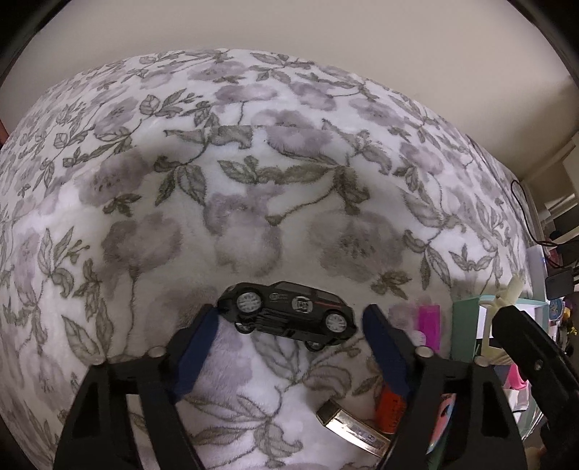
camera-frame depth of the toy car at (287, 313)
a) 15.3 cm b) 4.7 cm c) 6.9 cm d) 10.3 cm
d
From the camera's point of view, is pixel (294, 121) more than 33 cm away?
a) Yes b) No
b
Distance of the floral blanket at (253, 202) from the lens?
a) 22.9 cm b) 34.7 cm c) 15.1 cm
c
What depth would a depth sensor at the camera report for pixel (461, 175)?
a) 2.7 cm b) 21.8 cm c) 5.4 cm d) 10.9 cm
b
